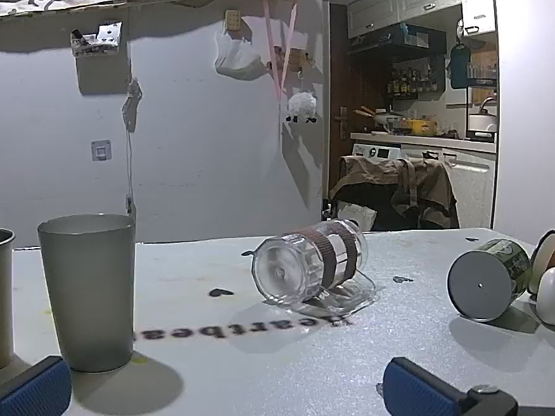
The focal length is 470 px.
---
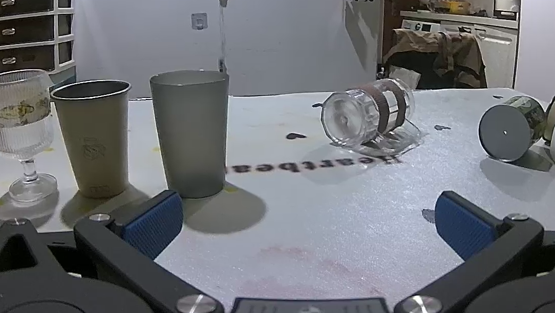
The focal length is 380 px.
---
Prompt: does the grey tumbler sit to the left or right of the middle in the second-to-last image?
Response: left

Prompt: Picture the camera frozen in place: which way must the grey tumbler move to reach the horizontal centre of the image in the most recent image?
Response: right

